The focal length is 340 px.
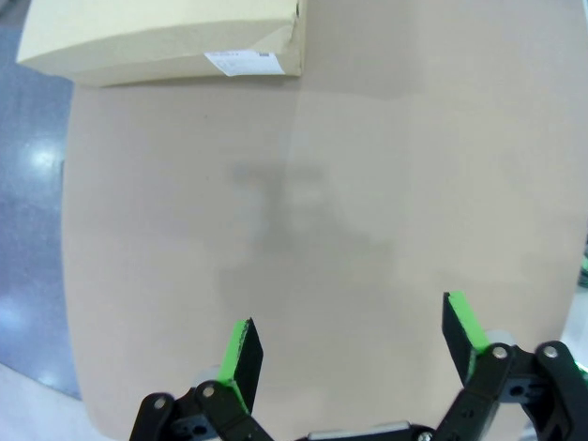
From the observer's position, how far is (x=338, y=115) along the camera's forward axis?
29.5 cm

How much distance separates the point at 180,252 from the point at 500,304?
13.23 inches

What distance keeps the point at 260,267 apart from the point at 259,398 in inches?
5.85

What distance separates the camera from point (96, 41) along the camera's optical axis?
0.584 feet

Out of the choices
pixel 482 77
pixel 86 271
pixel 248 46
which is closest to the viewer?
pixel 248 46

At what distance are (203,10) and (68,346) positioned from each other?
5.763 feet

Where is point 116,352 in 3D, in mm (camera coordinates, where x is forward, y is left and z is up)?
(331, 202, -149)

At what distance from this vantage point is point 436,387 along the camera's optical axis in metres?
0.326

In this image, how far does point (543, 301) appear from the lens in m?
0.310

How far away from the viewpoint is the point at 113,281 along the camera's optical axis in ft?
1.051

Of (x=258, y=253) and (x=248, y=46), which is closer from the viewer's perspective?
(x=248, y=46)

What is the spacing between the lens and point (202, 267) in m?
0.315

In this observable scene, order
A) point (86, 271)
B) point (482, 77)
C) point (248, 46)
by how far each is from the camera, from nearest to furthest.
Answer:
1. point (248, 46)
2. point (482, 77)
3. point (86, 271)

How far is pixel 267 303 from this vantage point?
1.043 ft

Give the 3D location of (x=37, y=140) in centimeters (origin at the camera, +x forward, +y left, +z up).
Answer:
(122.1, 118.1, 37.5)

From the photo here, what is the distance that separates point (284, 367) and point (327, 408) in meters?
0.072

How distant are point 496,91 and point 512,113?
0.028 meters

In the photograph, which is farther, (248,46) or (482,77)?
(482,77)

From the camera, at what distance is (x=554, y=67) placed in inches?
10.93

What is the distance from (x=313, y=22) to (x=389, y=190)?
174mm

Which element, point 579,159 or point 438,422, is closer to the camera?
point 579,159

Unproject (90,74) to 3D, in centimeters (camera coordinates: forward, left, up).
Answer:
(25.2, 18.5, 13.4)

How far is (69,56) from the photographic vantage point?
7.72 inches
